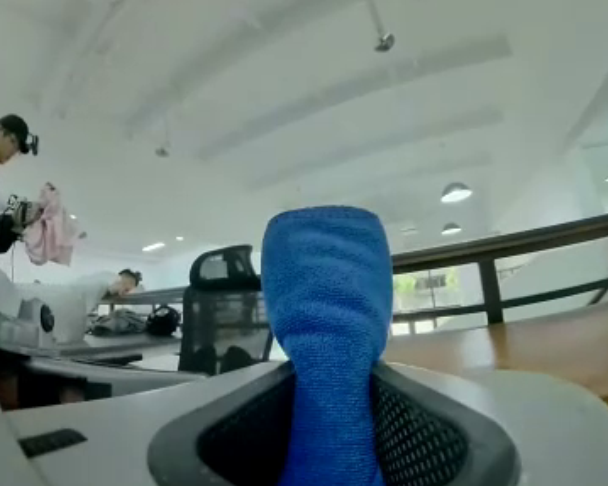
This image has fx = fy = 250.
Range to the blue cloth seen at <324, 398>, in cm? It's roughly 8.7 cm from the lens.
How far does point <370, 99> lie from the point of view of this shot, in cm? I'd estimate 334.4 cm.
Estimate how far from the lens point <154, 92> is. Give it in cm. Its depth is about 283.0 cm.
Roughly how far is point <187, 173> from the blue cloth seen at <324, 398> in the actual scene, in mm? They're about 5257 mm apart.
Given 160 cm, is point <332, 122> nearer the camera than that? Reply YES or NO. NO
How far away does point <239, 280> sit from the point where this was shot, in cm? Roughly 103.3 cm from the viewpoint.
